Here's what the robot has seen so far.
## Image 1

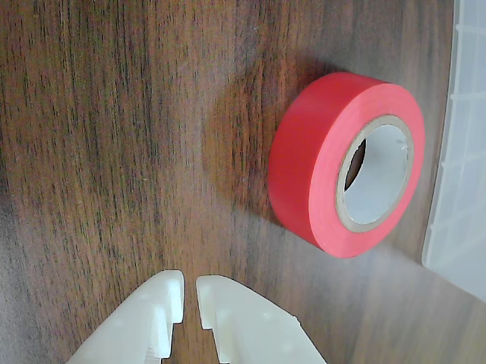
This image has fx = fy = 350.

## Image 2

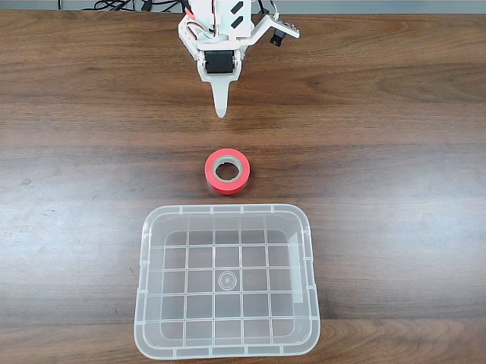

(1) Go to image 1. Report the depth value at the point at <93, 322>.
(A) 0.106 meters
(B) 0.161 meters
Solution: (B)
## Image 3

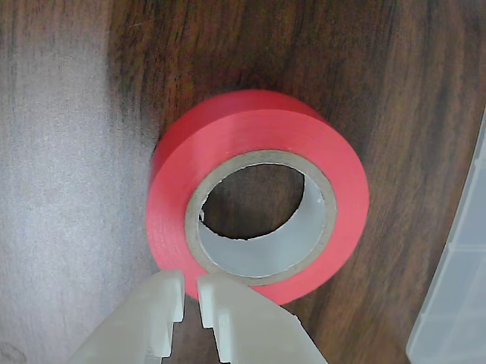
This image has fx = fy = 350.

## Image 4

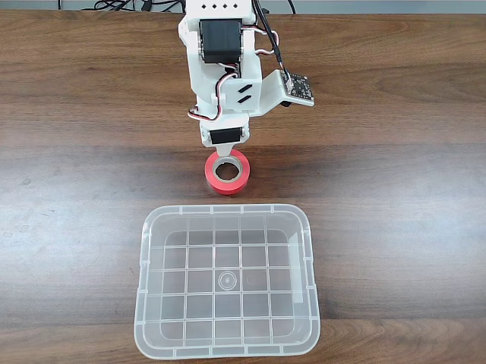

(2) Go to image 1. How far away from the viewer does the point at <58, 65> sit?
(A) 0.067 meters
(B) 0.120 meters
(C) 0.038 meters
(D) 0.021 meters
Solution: (B)
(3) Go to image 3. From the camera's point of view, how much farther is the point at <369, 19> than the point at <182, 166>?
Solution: 0.021 meters
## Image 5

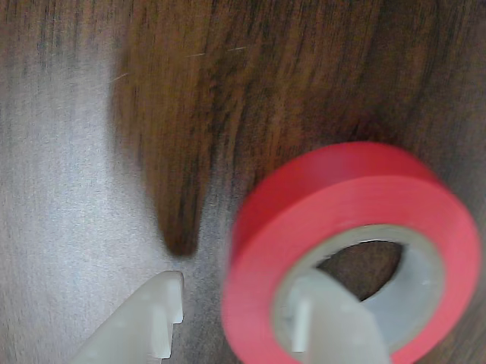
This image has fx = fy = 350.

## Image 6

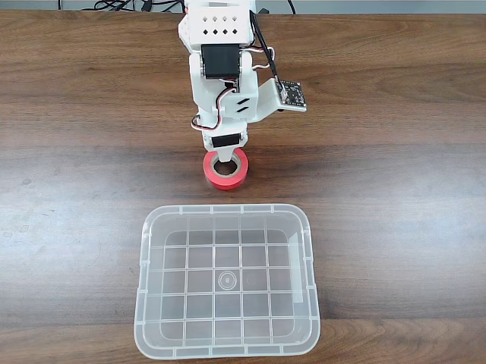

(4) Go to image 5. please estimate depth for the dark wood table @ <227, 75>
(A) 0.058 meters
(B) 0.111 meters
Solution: (B)
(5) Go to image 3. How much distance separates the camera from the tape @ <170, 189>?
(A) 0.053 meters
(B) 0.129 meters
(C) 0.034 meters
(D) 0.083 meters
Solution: (B)
